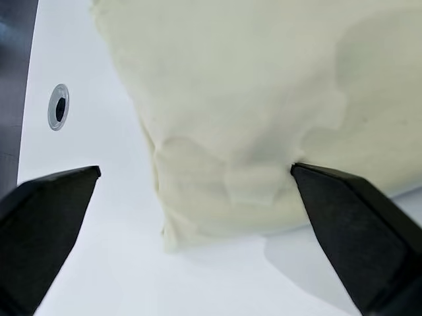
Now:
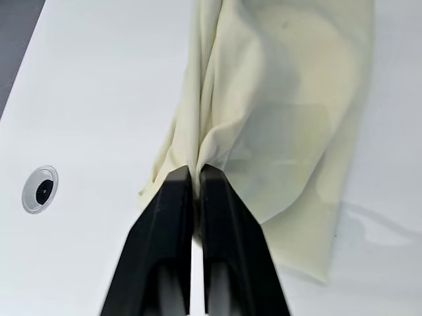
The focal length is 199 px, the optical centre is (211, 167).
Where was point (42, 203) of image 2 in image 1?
[59, 120]
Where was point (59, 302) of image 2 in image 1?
hidden
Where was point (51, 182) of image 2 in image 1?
[64, 100]
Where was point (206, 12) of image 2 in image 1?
out of view
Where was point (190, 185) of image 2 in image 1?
on the gripper
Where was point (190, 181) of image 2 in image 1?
on the gripper
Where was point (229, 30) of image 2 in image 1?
out of view
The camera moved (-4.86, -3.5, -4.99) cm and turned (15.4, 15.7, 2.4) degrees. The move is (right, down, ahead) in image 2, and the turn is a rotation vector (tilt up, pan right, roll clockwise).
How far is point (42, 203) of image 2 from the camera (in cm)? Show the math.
Match in image 1: (59, 120)
Lens distortion: small
With the camera's turn undone = (59, 120) rotated by (-15.4, -15.7, -2.4) degrees = (-48, 178)
Shift in x = -48 - 42 = -90 px
Pixels from centre = -48 - 211 = -259 px
Depth = (focal length * move right - pixels from centre * move ahead) / shift = (199 * (-4.86) - (-259) * (-4.99)) / (-90) = (-967.14 - 1292.41) / (-90) = -2259.55 / (-90) = 25.1 cm
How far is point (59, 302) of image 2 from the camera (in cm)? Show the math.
Match in image 1: hidden, so can't triangulate
Depth by eye ≈ 20.7 cm
